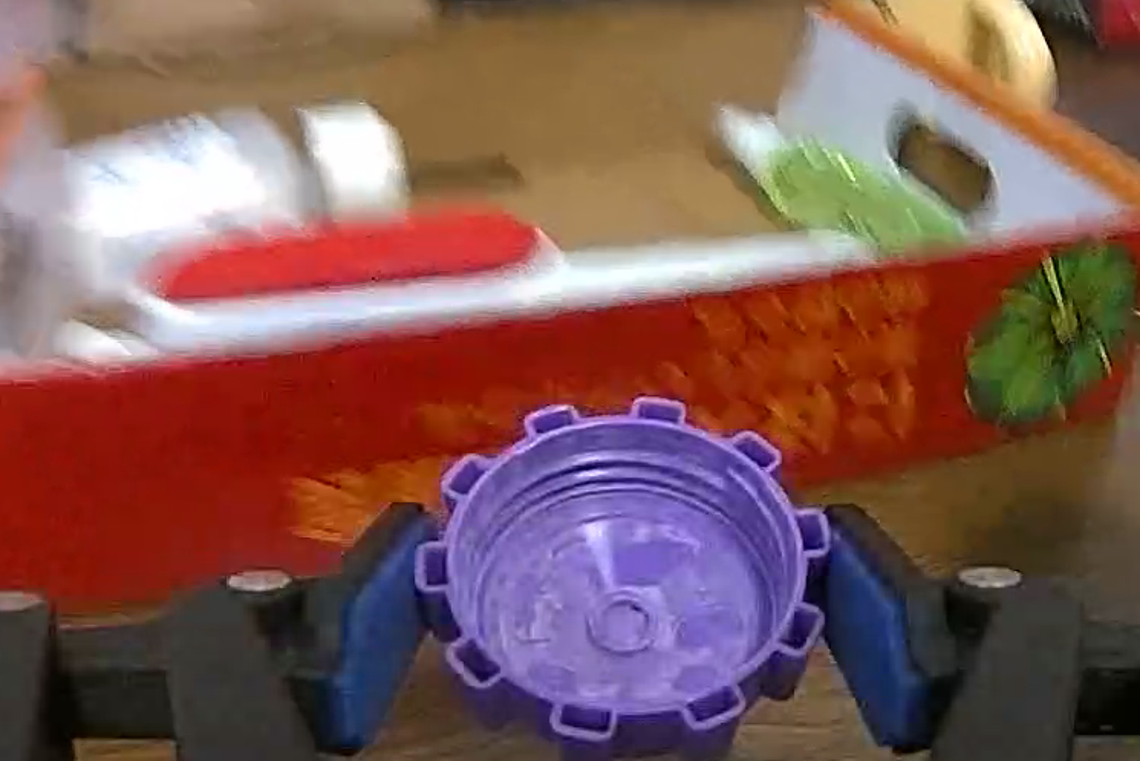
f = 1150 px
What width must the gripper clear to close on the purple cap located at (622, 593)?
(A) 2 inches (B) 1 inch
(A) 2 inches
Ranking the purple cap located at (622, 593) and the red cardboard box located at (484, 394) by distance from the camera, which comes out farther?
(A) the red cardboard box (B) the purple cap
(A) the red cardboard box
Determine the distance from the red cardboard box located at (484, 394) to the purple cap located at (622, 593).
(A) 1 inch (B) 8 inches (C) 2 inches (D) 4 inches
(D) 4 inches
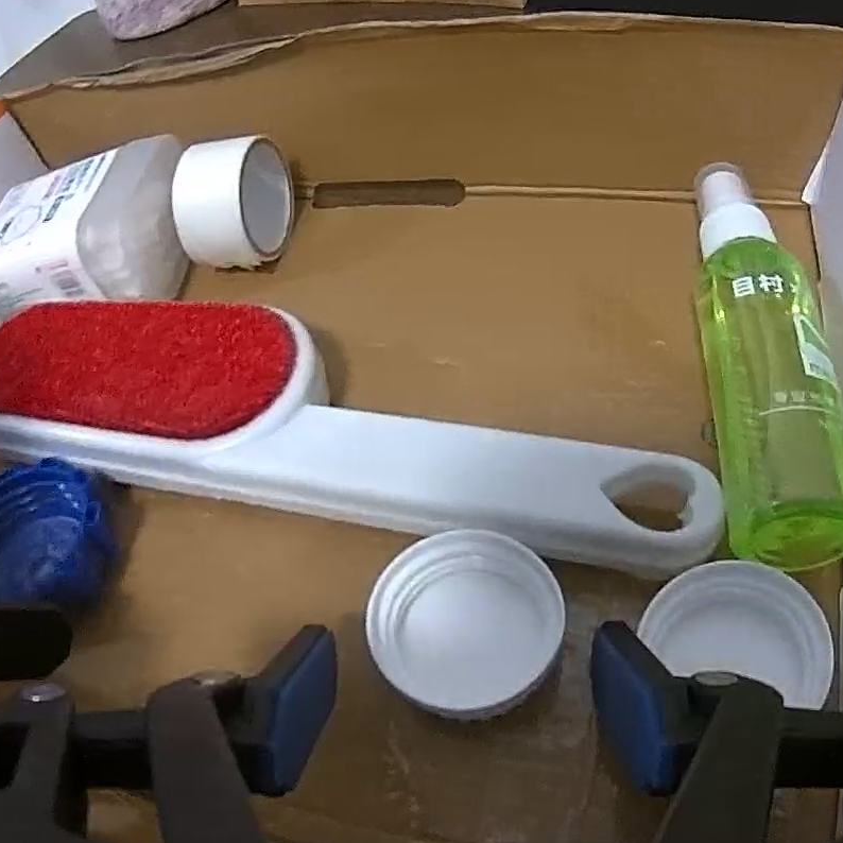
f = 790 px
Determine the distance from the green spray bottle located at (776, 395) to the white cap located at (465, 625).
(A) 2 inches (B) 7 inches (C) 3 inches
(C) 3 inches
